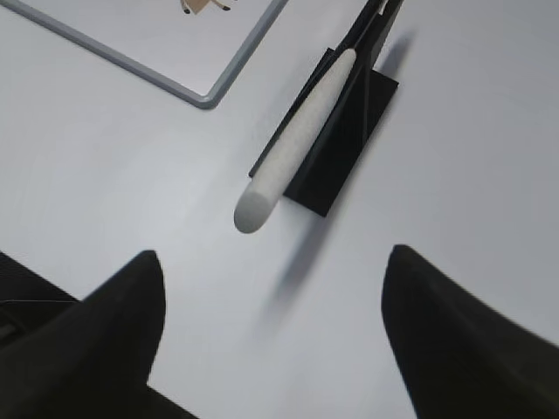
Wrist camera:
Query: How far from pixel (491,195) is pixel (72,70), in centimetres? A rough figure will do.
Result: 40 cm
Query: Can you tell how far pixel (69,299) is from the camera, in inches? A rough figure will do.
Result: Approximately 13 in.
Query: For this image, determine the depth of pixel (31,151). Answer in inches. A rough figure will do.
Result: Its depth is about 15 in.
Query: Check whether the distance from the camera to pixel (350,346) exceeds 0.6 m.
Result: no
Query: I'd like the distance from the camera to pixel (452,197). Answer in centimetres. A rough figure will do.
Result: About 39 cm from the camera.
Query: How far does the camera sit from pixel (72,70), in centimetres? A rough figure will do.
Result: Somewhere near 40 cm.
